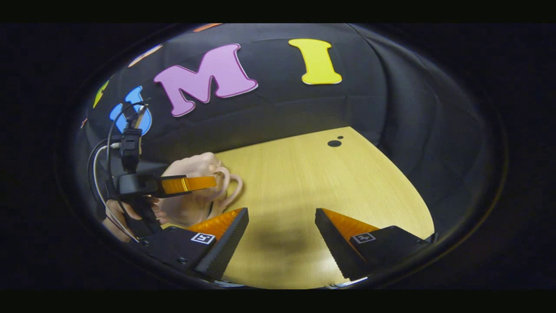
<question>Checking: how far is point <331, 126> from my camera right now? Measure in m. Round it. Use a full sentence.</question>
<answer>Point <331, 126> lies at roughly 0.57 meters from the camera.</answer>
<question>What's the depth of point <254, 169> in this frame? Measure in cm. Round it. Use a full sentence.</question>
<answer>Point <254, 169> sits 49 centimeters from the camera.</answer>
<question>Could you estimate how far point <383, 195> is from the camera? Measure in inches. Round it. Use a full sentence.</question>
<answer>Point <383, 195> lies at roughly 11 inches from the camera.</answer>
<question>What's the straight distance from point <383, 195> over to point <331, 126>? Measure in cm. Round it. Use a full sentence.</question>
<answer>Point <331, 126> lies at a distance from point <383, 195> of about 41 centimeters.</answer>
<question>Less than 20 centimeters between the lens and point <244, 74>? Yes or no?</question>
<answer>no</answer>
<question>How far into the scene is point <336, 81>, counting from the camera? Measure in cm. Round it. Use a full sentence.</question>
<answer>Relative to the camera, point <336, 81> sits at a depth of 40 centimeters.</answer>
